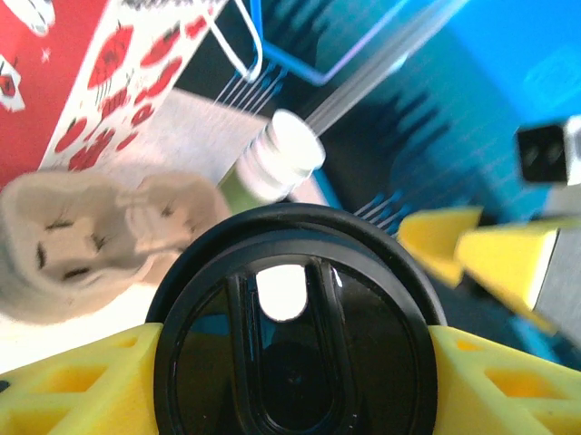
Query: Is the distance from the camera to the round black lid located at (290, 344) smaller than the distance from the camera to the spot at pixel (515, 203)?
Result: Yes.
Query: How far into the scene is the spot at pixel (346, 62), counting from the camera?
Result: 77.2 centimetres.
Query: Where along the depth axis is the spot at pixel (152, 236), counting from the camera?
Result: 31.7 centimetres.
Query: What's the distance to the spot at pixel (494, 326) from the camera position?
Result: 64.7 centimetres.
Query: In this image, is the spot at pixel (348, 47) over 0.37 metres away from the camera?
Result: Yes.
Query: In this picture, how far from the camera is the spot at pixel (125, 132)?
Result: 43.5 centimetres.
